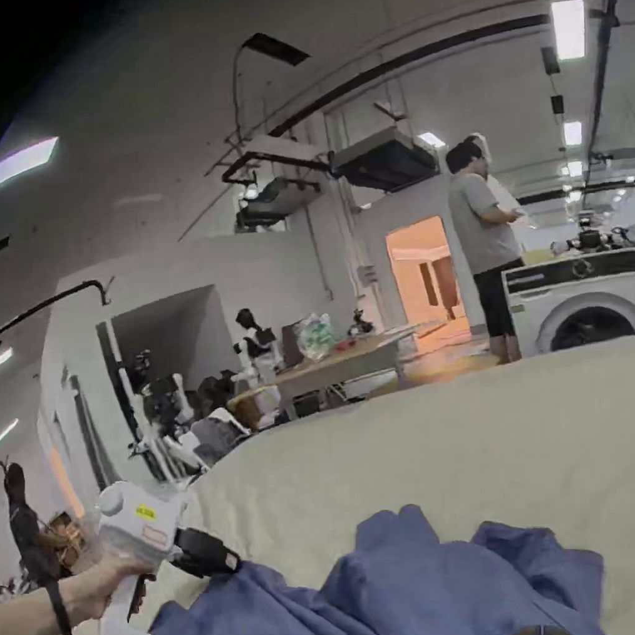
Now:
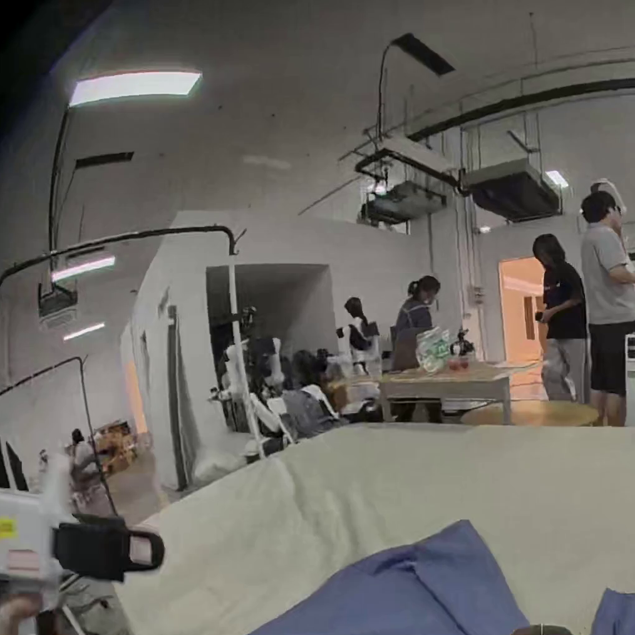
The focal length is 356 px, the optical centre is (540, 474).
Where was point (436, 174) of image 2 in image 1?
[305, 163]
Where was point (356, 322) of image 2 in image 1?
[251, 333]
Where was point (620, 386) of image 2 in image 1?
[510, 324]
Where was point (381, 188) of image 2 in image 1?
[252, 192]
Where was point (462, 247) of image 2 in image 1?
[344, 230]
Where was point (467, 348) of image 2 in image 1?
[366, 328]
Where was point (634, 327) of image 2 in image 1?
[516, 265]
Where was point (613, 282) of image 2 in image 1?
[488, 225]
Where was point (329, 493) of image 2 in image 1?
[230, 505]
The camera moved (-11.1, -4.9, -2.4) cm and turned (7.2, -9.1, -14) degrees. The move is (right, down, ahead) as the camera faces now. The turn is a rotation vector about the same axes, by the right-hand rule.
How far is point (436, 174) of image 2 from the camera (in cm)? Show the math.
Match in image 1: (305, 163)
Lens distortion: too large to triangulate
Estimated depth ≈ 387.8 cm
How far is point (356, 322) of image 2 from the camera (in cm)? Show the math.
Match in image 1: (251, 333)
Lens distortion: too large to triangulate
Estimated depth ≈ 333.6 cm
